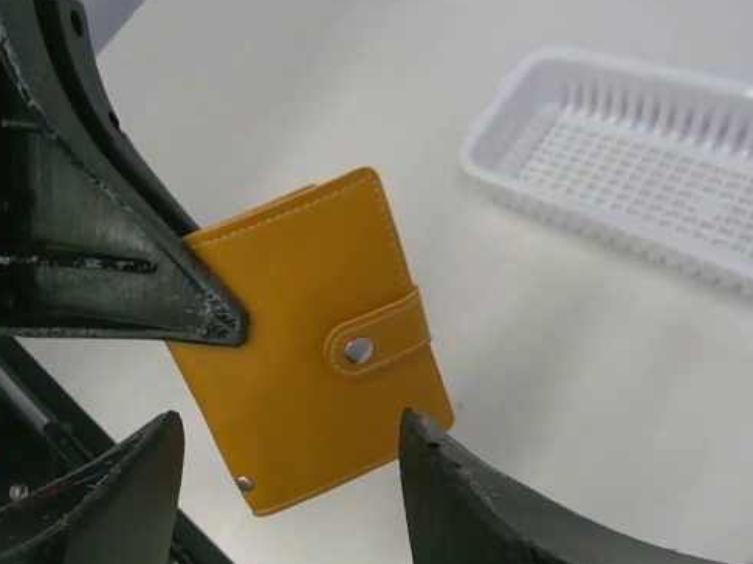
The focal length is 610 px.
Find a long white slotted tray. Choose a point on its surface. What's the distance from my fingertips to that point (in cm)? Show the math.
Where the fingertips would meet: pixel (291, 425), depth ≈ 14.9 cm
Long white slotted tray: pixel (673, 166), depth ≈ 35.6 cm
Forward = object depth − fingertip depth = 35.6 − 14.9 = 20.7 cm
Right of the fingertips ≈ 22.1 cm
Down from the fingertips ≈ -12.5 cm
Distance = √(forward² + right² + down²) = √(20.7² + 22.1² + (-12.5)²) = 32.8 cm
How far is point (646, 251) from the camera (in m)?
0.340
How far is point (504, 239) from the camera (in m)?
0.383
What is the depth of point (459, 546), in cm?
9.7
